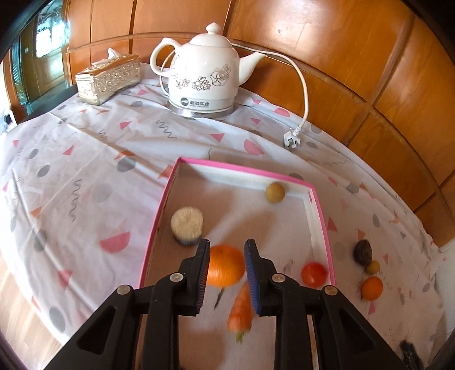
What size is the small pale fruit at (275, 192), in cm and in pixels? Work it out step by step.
Actual size: about 2.6 cm
Opposite edges: (275, 182), (275, 203)
Size in the image = 203 - 182 = 21 px
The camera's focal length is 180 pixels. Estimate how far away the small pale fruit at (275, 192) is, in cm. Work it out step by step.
Depth = focal length * actual size / size in the image = 180 * 2.6 / 21 = 22.3 cm
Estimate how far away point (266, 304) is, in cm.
6.2
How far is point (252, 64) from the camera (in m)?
0.26
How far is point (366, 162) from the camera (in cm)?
34.9
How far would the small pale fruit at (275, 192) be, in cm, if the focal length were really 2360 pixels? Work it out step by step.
Depth = focal length * actual size / size in the image = 2360 * 2.6 / 21 = 292.2 cm
